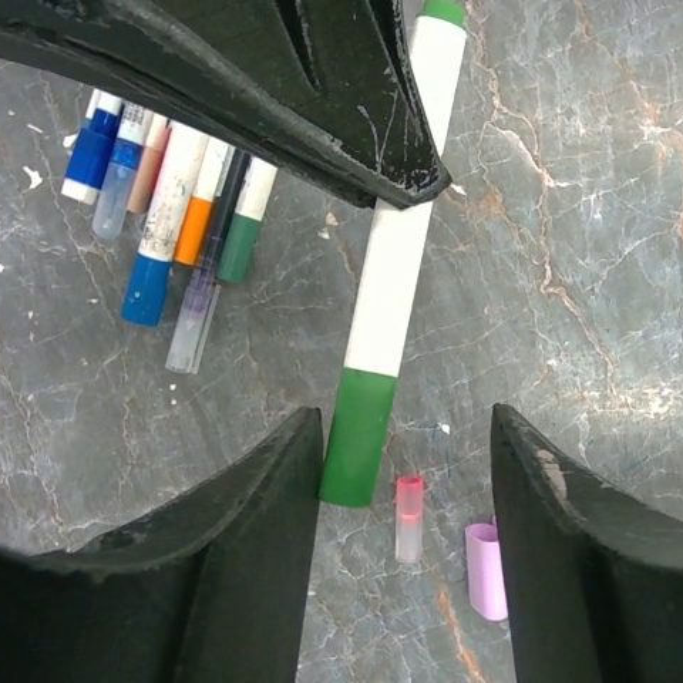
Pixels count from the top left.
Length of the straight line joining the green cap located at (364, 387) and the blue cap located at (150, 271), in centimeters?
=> 17.6 centimeters
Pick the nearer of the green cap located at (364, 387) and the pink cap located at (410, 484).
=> the green cap
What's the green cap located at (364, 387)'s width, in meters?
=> 0.012 meters
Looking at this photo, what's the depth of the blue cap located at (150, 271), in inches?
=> 10.7 inches
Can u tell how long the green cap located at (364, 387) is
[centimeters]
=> 3.0 centimeters
